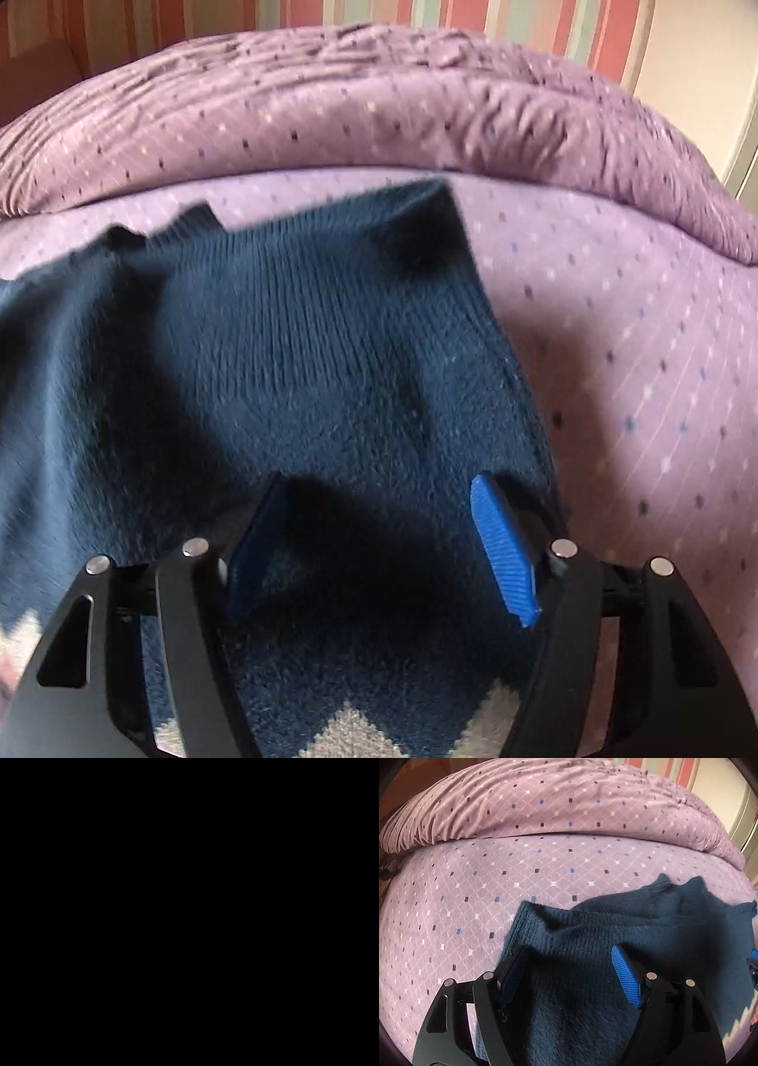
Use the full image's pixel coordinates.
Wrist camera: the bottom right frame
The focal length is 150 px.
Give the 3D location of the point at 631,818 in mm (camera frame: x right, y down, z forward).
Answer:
(124, -181, 227)

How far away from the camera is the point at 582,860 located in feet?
0.737

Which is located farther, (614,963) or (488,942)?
(488,942)

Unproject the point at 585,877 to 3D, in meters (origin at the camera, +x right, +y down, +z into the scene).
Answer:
(0.024, -0.047, 0.206)

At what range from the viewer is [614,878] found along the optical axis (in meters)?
0.207

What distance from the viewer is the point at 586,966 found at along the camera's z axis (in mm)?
112

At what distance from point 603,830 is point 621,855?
0.063 metres

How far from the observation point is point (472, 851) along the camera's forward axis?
0.229 meters

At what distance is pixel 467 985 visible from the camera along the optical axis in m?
0.065

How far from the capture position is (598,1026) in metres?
0.088

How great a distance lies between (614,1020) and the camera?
0.089m

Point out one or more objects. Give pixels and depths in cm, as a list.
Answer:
- small dark blue knitted sweater (592, 936): 12.4 cm
- purple bedspread (450, 911): 16.5 cm

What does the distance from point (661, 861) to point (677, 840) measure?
118mm

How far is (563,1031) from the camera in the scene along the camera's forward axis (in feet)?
0.281

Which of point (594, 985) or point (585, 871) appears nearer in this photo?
point (594, 985)

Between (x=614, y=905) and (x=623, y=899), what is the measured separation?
15 millimetres

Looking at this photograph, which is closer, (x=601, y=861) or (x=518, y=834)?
(x=601, y=861)

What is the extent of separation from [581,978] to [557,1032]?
0.168ft
